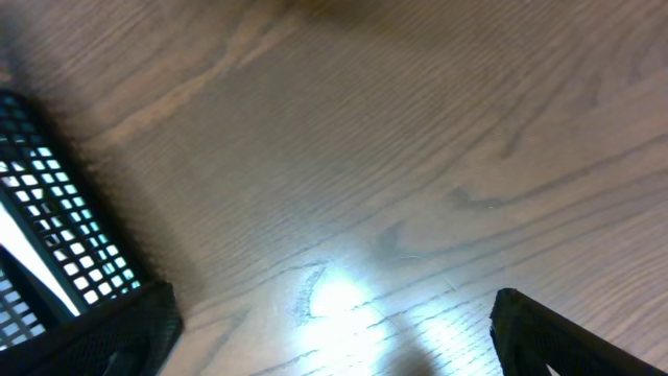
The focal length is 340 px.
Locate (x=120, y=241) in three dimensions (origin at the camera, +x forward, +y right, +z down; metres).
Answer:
(0.300, -0.188, 0.049)

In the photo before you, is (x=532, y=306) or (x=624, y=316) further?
(x=624, y=316)

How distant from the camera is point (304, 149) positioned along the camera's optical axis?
28.8cm

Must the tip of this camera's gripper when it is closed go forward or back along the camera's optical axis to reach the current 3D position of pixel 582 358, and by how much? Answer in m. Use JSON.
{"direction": "back", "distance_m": 0.033}

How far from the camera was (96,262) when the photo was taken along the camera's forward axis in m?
0.26

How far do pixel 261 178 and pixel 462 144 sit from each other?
0.17 metres

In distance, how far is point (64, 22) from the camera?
28.6cm

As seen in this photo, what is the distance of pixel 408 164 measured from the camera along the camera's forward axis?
0.28 meters

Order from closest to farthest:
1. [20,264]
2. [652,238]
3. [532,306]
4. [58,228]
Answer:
[532,306]
[58,228]
[652,238]
[20,264]

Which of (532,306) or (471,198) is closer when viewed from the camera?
(532,306)

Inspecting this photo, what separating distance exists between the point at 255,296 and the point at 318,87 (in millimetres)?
194

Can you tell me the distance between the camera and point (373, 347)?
30.9 cm

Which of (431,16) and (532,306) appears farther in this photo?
(431,16)

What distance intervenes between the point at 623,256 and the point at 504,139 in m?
0.14

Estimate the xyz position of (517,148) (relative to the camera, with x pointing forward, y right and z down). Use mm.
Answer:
(276, 153, -31)

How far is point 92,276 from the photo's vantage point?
0.828 ft

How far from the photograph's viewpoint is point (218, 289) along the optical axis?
31.1cm

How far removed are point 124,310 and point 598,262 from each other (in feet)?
1.13

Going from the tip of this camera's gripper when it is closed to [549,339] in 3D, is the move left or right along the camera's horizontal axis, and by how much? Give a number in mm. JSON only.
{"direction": "right", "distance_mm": 46}

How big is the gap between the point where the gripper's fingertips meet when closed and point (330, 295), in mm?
219

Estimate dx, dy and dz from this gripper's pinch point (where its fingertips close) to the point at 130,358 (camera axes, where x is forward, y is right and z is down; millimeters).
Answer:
(-14, -48, 6)

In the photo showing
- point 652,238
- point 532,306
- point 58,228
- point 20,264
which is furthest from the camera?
point 20,264

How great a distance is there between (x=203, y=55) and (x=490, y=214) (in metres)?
0.28

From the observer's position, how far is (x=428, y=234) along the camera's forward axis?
29.1 centimetres

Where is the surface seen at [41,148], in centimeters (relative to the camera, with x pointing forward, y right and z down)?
(27.6, -23.8, -3.1)

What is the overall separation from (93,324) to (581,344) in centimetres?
9.9

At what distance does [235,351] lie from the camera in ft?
1.04
